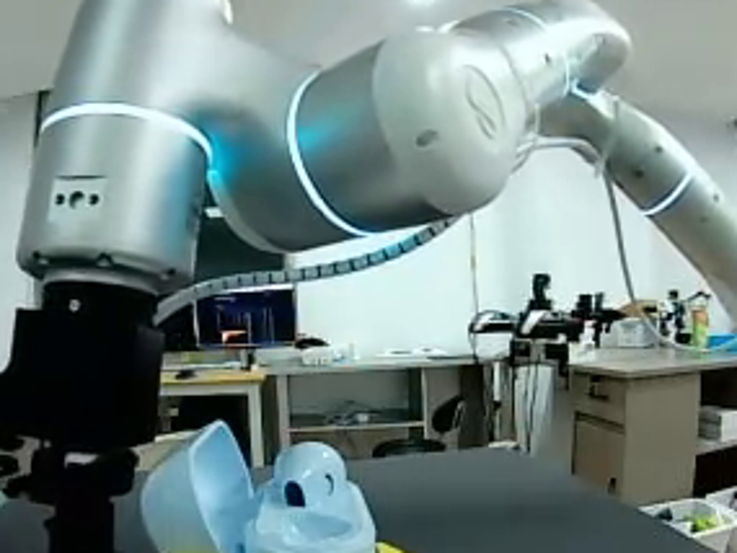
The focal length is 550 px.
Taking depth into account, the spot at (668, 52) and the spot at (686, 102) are 2.8 feet apart.
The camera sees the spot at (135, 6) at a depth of 0.8 feet.
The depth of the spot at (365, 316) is 9.7 feet.
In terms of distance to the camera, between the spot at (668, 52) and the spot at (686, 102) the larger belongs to the spot at (686, 102).
